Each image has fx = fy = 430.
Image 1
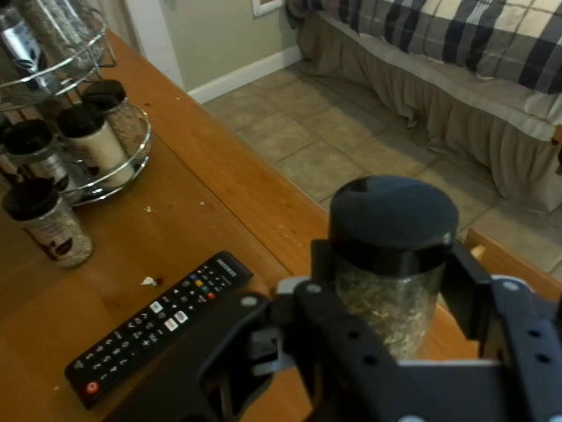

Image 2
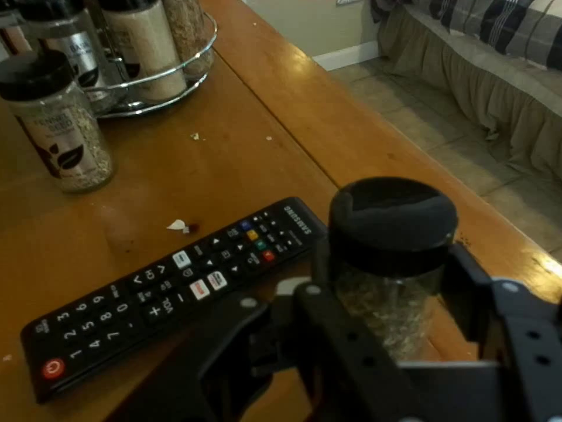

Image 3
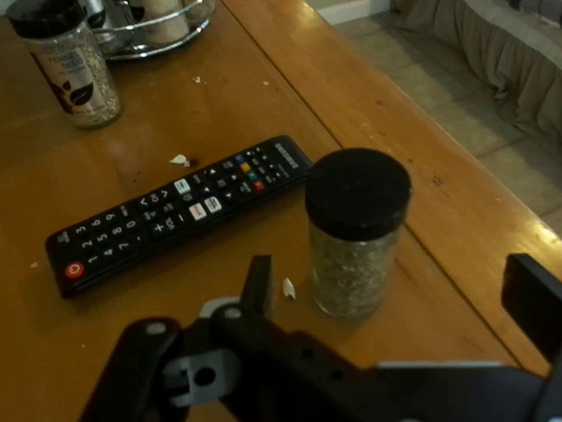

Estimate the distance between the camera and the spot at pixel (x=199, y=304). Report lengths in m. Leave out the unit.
0.246
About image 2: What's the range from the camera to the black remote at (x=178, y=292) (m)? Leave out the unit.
0.225
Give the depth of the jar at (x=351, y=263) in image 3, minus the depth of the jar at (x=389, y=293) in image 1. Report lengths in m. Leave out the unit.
0.045
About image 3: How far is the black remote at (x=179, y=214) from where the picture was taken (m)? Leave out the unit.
0.258
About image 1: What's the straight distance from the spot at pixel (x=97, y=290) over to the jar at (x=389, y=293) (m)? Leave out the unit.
0.366
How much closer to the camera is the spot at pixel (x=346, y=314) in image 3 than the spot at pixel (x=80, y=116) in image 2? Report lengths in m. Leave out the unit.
0.064
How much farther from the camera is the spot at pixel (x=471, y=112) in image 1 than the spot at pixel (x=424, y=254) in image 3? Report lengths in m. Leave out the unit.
1.361
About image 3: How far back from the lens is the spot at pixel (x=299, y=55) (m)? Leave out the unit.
0.398
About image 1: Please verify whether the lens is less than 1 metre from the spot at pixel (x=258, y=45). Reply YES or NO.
NO
